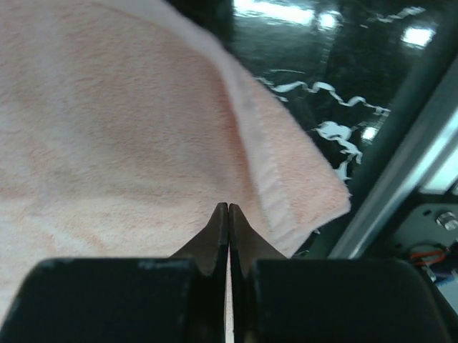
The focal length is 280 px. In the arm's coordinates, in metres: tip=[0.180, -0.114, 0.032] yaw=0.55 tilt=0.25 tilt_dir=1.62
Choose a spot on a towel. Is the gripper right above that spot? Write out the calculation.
Towel: at (136, 126)
Going straight down, the gripper lands at: (224, 185)
Error right in the image ~ -0.043 m
Error up in the image ~ 0.041 m
Image right, in the arm's axes = (cos(yaw), sin(yaw)) = (cos(0.55), sin(0.55)) = (0.853, 0.523)
Image up, in the arm's axes = (-sin(yaw), cos(yaw)) = (-0.523, 0.853)
Move = error right * image right + error up * image up = -0.043 * (0.853, 0.523) + 0.041 * (-0.523, 0.853) = (-0.058, 0.012) m
Goal = tip + move = (0.180, -0.114) + (-0.058, 0.012) = (0.122, -0.102) m
Distance to move = sqrt((-0.058)**2 + 0.012**2) = 0.059 m
Lined up (within 0.02 m)? 0.059 >= 0.02, so no
